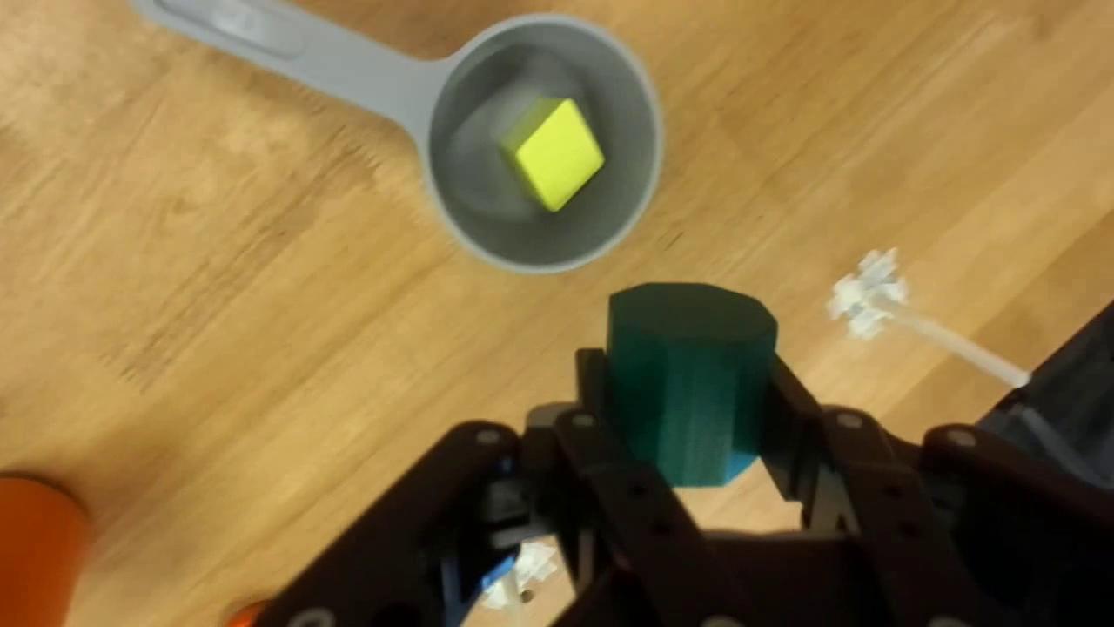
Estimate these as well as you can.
(1) Given the orange cup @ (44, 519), is the yellow block @ (551, 146) left or right of it in the image?
Solution: right
(2) If the robot picked up the orange cup and set it down at the green block @ (690, 329), would the object move farther from the camera or closer to the camera?
Solution: closer
(3) State whether the green block @ (690, 329) lies to the right or left of the orange cup as seen in the image.
Solution: right
(4) Would carrying the green block @ (690, 329) to the yellow block @ (551, 146) move it farther from the camera or closer to the camera?
Solution: farther
(5) Is the green block @ (690, 329) wider than 20 millimeters across?
Solution: yes
